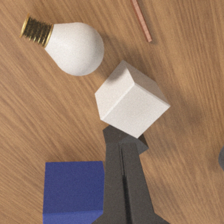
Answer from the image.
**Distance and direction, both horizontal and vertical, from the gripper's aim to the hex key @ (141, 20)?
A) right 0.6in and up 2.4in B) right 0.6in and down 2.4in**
A) right 0.6in and up 2.4in

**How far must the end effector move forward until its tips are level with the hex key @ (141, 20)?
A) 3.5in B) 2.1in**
B) 2.1in

